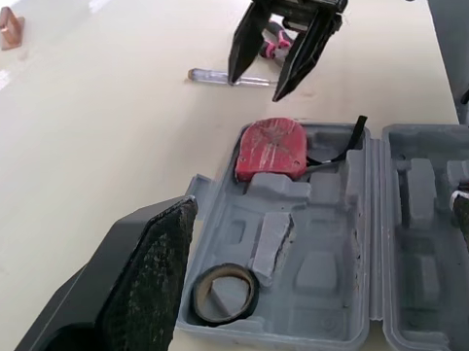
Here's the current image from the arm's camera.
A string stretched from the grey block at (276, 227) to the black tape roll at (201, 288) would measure 67mm.
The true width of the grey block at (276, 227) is 17mm.
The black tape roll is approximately 45mm in width.
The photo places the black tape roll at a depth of 253mm.
